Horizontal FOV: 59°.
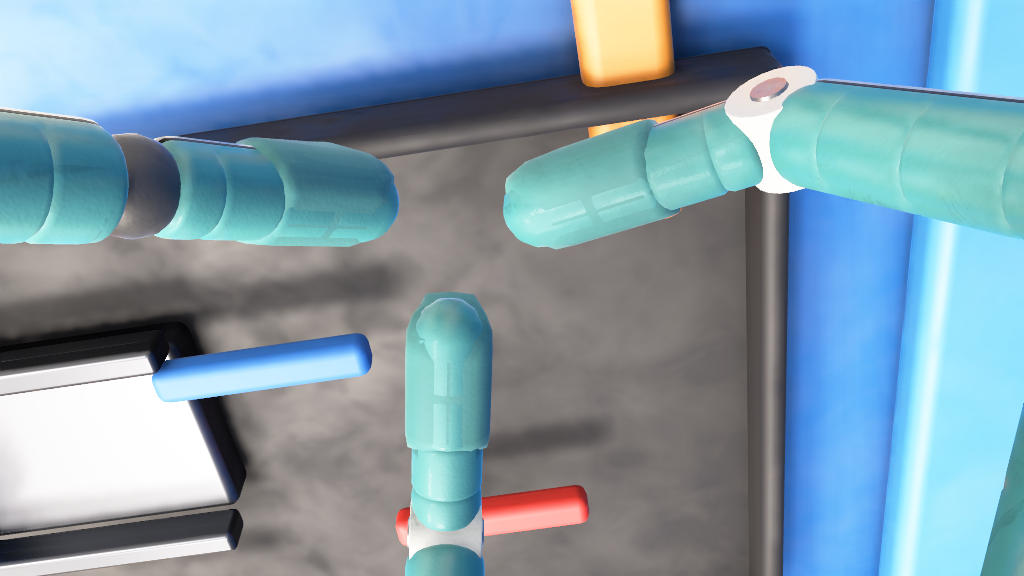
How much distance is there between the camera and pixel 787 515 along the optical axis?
1.591ft

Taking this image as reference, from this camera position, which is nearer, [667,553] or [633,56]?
[633,56]

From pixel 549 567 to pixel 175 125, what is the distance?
0.971ft

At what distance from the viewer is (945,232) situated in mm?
366

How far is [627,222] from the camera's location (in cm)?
13.5

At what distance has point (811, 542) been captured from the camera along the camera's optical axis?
0.497m

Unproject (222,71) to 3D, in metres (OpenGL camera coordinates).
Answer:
(-0.112, 0.084, -0.349)

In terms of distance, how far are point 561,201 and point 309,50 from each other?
24.0cm

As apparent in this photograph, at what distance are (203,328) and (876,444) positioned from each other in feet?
1.103

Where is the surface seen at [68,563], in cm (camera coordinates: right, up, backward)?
(-20.7, -12.8, -41.8)

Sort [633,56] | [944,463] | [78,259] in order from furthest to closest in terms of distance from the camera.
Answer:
[944,463], [78,259], [633,56]

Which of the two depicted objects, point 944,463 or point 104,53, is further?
point 944,463

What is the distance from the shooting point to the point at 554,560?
48.5 centimetres

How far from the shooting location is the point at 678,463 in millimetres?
452

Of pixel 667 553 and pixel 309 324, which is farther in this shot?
pixel 667 553

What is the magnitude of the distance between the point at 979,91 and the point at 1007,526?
12.52 inches

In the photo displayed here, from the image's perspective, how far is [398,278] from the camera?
1.280 feet

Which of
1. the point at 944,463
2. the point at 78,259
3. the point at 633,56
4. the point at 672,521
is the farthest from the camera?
the point at 672,521

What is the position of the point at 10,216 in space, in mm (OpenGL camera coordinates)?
(-52, 7, -93)

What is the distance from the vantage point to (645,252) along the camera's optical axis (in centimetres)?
38.8

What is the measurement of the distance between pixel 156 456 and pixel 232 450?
0.114 ft

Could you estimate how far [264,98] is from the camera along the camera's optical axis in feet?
1.164

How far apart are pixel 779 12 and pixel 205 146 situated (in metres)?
0.284
